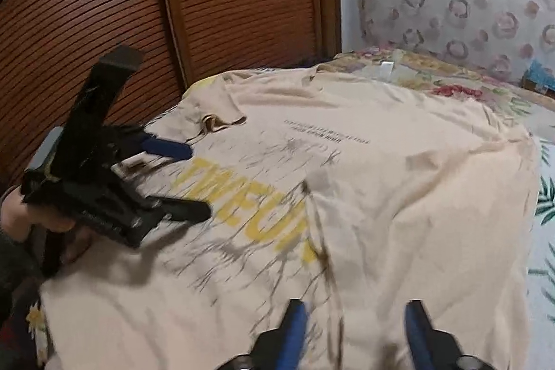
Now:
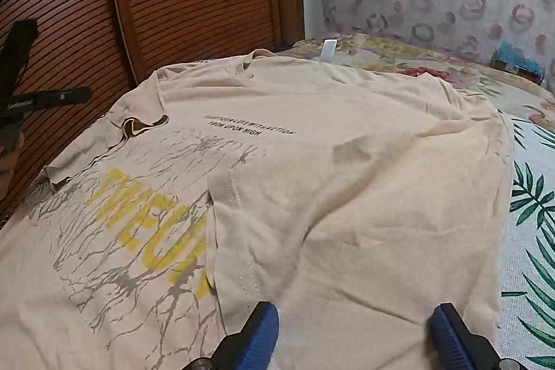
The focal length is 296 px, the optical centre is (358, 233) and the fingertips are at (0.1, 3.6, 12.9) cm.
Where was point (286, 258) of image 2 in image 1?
[375, 235]
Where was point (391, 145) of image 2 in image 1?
[451, 158]
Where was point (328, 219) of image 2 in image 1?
[408, 209]
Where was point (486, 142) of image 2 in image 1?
[519, 160]
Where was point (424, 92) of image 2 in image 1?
[469, 115]
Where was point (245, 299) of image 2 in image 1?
[353, 261]
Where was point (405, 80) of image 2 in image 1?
[451, 102]
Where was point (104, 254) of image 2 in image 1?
[203, 228]
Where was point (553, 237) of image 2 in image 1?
out of view
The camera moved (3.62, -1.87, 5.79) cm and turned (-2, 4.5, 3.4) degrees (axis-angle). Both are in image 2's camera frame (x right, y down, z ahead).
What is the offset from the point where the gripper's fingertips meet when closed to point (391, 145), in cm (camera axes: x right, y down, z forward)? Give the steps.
In image 1: (451, 158)
Lens distortion: too large to triangulate
Depth ≈ 20.4 cm
Right of the camera ≈ 2.4 cm
Down from the camera ≈ -6.2 cm
Offset = (right, down, depth) - fingertips = (2.4, -6.2, 20.4) - (0.1, 3.6, 12.9) = (2.3, -9.8, 7.5) cm
Would closing now pinch that exact spot? no
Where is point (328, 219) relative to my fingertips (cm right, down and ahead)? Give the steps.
In image 1: (408, 209)
Lens distortion: small
Corrected for the turn = (408, 209) rotated by (2, -4.5, -3.4) degrees = (383, 197)
Disparity in x = 383 - 328 = 55 px
Pixels from centre = 383 - 358 = 25 px
Depth = (focal length · move right - pixels from centre · move ahead) / disparity = (296 · 3.62 - 25 · 5.79) / 55 = (1071.52 - 144.75) / 55 = 926.77 / 55 = 16.9 cm
Right of the camera = (x - centre x) · depth / focal length = (328 - 358) · 16.9 / 296 = -1.7 cm
Down from the camera = (y - centre y) · depth / focal length = (219 - 233) · 16.9 / 296 = -0.8 cm
Offset = (right, down, depth) - fingertips = (-1.7, -0.8, 16.9) - (0.1, 3.6, 12.9) = (-1.8, -4.4, 4.0) cm
Would closing now pinch that exact spot? no
